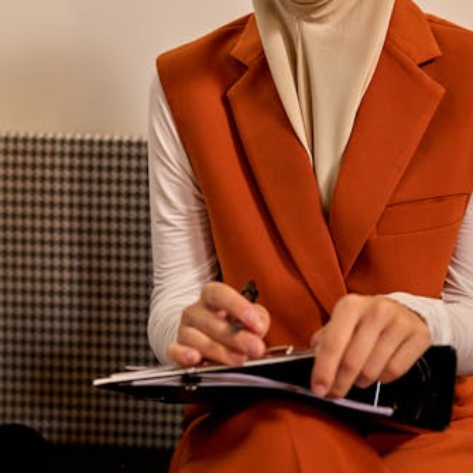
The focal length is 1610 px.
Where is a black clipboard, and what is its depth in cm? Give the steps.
Position in the image: (294, 383)
Endpoints: (96, 380), (452, 394)
Apparent span = sqrt((452 - 96)^2 + (394 - 380)^2) = 356 px
Real span: about 34.3 cm
Distance = focal length * real span / apparent span = 1610 * 34.3 / 356 = 155.1 cm
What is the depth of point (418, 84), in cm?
175.0
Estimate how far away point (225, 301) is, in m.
1.498
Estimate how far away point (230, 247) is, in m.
1.753
